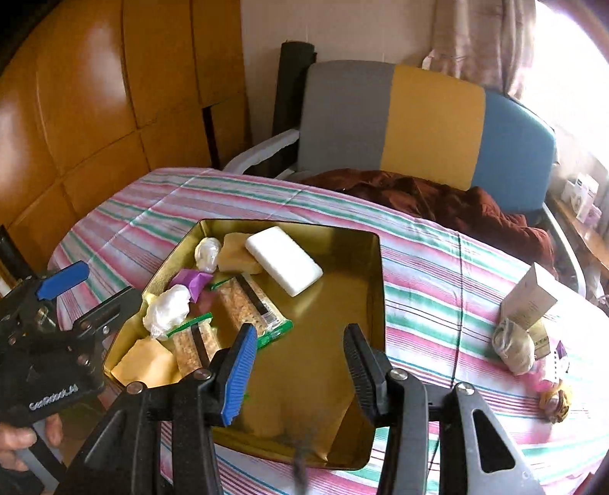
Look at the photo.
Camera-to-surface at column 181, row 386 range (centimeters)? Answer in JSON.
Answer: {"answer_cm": 6.3}
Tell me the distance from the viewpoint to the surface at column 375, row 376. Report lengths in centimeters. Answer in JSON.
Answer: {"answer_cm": 7.4}
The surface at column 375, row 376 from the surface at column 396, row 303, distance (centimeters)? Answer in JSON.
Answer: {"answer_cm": 23.3}
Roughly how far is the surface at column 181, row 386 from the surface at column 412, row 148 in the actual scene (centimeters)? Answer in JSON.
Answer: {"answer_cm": 96.1}
